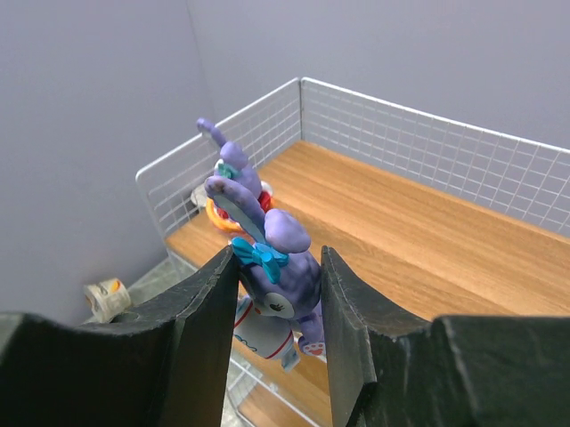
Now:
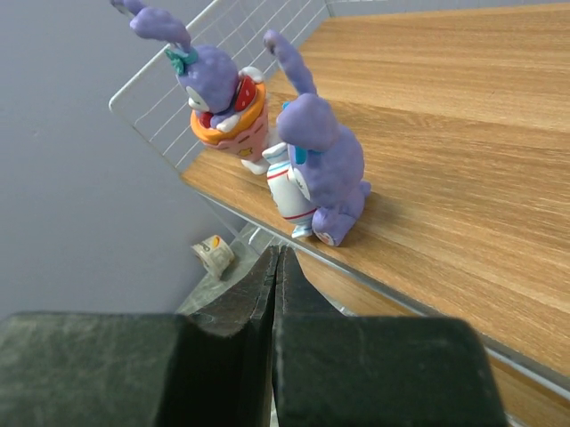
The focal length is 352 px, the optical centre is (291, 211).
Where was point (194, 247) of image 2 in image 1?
[89, 288]
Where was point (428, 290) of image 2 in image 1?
hidden
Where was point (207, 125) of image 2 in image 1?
[225, 217]
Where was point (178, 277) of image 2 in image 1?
[57, 316]
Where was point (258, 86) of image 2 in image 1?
[270, 200]
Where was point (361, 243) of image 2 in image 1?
hidden
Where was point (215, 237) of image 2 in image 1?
[115, 281]
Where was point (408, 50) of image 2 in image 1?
[360, 192]
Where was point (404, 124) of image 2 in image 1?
[358, 249]
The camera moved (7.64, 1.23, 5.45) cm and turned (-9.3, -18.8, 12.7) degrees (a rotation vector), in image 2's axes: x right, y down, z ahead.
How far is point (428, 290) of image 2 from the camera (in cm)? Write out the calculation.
In image 1: hidden, so can't triangulate
Depth by eye ≈ 13.2 cm
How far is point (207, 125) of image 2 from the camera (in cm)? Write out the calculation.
In image 1: (225, 217)
Lens distortion: small
With the camera's turn undone = (225, 217) rotated by (9.3, 18.8, -12.7) degrees = (337, 161)
Disparity in x = 337 − 207 = 130 px
Pixels from centre = 337 − 291 = 46 px
Depth = (focal length × move right − pixels from centre × move ahead) ÷ disparity = (352 × 7.64 − 46 × 5.45) ÷ 130 = (2689.28 − 250.7) ÷ 130 = 2438.58 ÷ 130 = 18.8 cm
